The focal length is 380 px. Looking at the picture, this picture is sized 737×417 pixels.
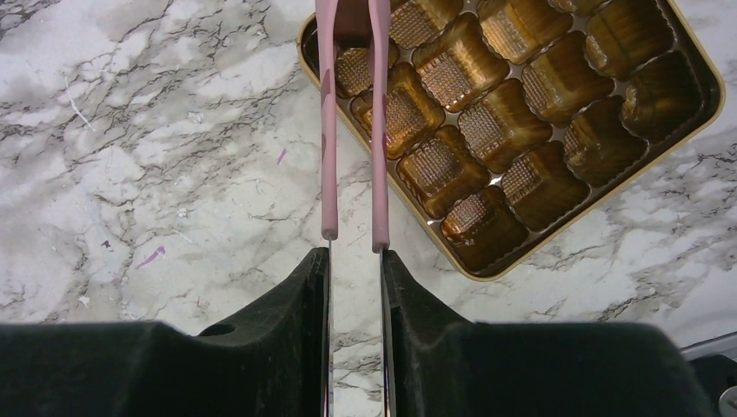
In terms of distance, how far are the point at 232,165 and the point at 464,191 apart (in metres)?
0.160

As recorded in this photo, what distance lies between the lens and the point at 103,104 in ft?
0.852

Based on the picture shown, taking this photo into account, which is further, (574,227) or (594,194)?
(574,227)

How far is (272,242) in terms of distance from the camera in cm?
27.3

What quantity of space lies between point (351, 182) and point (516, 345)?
0.786 feet

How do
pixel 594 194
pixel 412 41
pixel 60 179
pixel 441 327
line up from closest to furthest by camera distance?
1. pixel 441 327
2. pixel 594 194
3. pixel 412 41
4. pixel 60 179

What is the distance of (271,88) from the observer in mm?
260

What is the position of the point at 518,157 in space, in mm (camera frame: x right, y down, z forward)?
(87, -31, 221)

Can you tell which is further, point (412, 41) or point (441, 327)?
point (412, 41)

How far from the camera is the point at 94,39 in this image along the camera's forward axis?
0.254 meters

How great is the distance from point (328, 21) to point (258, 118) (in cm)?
13.4

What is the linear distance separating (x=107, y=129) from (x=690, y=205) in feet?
1.388

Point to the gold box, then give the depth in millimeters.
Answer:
(514,114), 239 millimeters

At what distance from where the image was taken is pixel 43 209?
268 millimetres

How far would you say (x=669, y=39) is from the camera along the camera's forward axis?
21.0 cm

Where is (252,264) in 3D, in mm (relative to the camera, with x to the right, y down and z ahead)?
(-86, 39, 275)

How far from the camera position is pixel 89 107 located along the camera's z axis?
260 mm

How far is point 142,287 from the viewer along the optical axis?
0.276 metres
